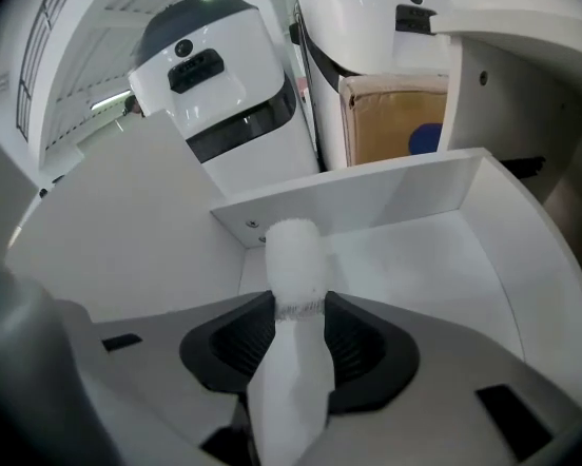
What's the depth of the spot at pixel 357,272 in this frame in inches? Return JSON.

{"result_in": 6.0}

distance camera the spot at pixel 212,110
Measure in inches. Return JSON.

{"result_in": 14.6}

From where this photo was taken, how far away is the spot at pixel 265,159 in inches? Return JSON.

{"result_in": 20.6}

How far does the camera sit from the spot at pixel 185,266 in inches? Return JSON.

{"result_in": 4.9}

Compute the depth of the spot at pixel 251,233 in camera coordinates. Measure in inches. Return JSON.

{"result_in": 7.6}

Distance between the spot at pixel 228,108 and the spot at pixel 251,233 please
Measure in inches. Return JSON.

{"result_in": 17.1}

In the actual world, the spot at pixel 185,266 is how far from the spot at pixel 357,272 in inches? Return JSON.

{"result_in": 6.3}

